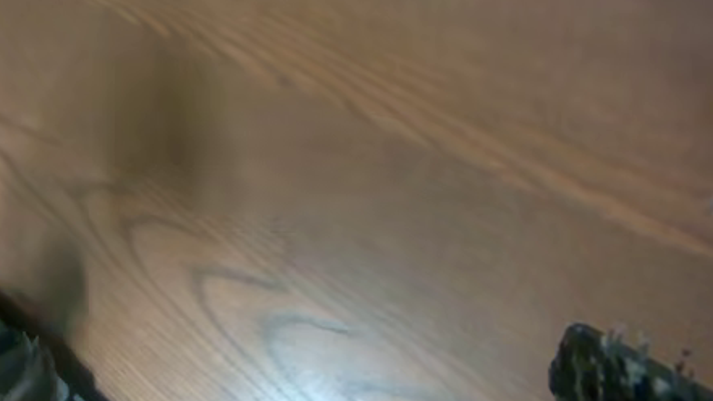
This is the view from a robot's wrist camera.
The camera is separated from pixel (123, 199) by 58 cm.
The camera sees pixel (128, 63) at a depth of 62 cm.
Measured from the camera, the farther of pixel (502, 207) and pixel (67, 227) is pixel (67, 227).
From the look of it, pixel (382, 285) is 48 cm from the camera.
Measured from the camera, pixel (542, 215) is 46 cm away.
